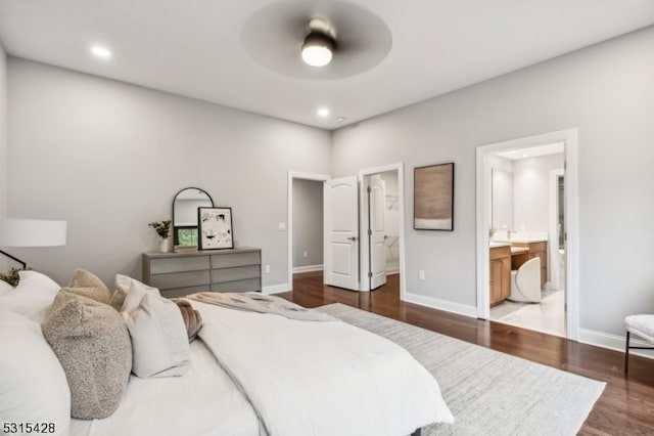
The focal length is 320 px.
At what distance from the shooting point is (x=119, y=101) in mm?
3887

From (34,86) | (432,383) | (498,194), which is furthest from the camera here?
(498,194)

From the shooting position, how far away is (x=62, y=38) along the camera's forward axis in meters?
2.96

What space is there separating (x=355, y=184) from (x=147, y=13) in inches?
143

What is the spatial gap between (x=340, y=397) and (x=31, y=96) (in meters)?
4.36

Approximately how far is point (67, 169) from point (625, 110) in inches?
226

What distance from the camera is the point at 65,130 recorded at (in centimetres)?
357

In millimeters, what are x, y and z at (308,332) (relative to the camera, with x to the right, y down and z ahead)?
(-108, 650, 1803)

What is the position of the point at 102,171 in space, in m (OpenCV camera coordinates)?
(-2.70, -0.56, 3.79)

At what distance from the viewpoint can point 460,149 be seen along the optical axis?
4137mm

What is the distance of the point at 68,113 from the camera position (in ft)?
11.8

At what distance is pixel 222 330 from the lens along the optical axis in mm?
1778

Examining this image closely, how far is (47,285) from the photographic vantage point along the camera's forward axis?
77.3 inches

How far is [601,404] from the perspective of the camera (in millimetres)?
2090

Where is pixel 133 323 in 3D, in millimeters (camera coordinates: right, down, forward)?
(-855, 467, 1395)

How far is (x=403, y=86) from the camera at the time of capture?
403 cm

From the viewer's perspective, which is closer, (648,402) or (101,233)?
(648,402)

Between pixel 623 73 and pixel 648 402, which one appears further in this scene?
pixel 623 73

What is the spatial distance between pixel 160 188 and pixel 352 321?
3024 millimetres

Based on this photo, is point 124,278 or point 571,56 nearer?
point 124,278

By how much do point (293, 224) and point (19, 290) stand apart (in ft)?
19.2

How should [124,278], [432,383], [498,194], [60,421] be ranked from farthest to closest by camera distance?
[498,194] > [124,278] > [432,383] > [60,421]

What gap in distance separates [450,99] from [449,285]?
248 centimetres
